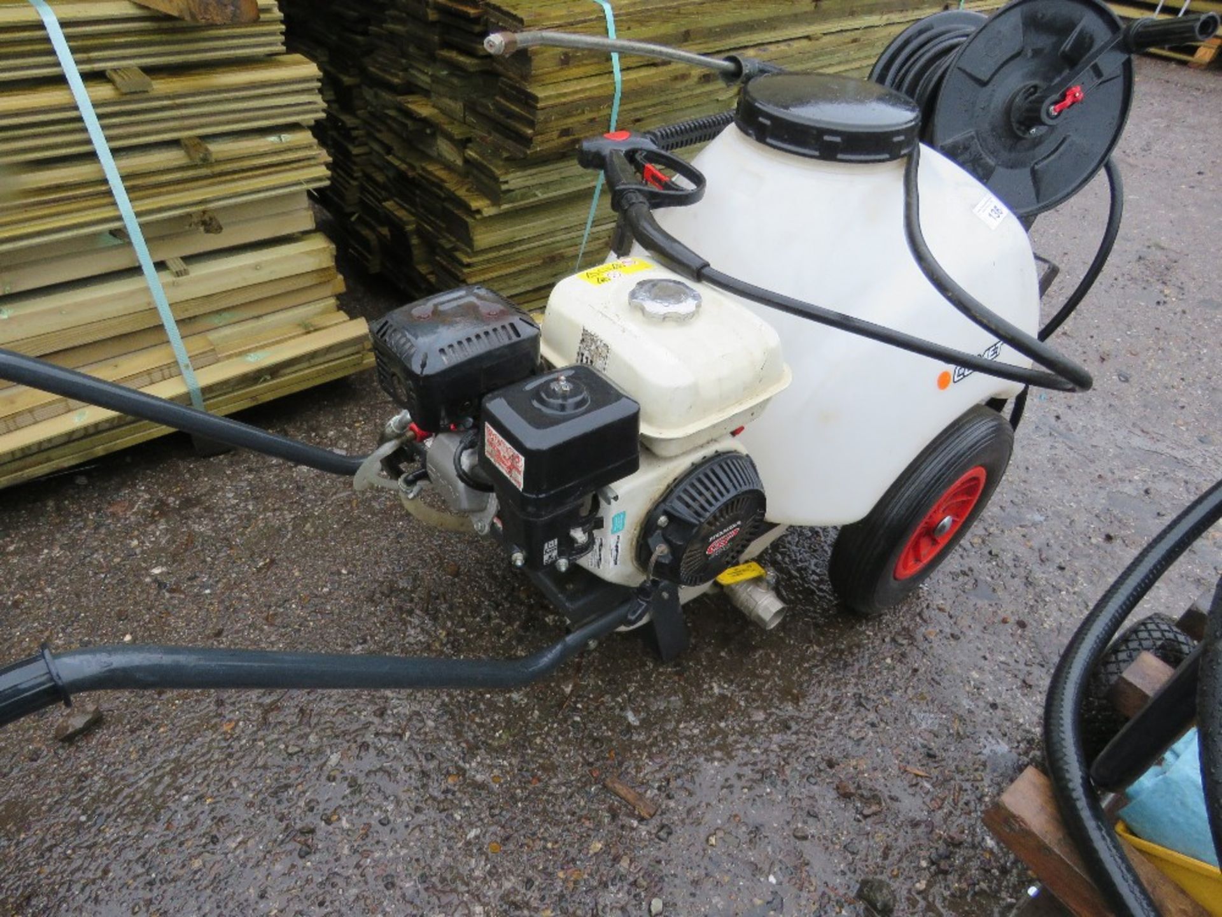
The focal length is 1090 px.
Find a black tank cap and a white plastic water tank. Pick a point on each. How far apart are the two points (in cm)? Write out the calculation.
Black tank cap: pixel (827, 118), depth ≈ 143.1 cm
White plastic water tank: pixel (858, 269), depth ≈ 147.5 cm
Difference across the image ≈ 19.8 cm
Depth difference = 147.5 - 143.1 = 4.4 cm
Straight-line distance = sqrt(difference across the image^2 + depth difference^2) = sqrt(19.8^2 + 4.4^2) = 20.3 cm
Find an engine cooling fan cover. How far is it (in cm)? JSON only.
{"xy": [704, 521], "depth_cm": 132.7}
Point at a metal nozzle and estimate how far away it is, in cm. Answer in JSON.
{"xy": [601, 44], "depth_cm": 157.7}
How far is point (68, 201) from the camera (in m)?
1.71
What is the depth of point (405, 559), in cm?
193.9
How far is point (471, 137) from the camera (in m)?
2.14
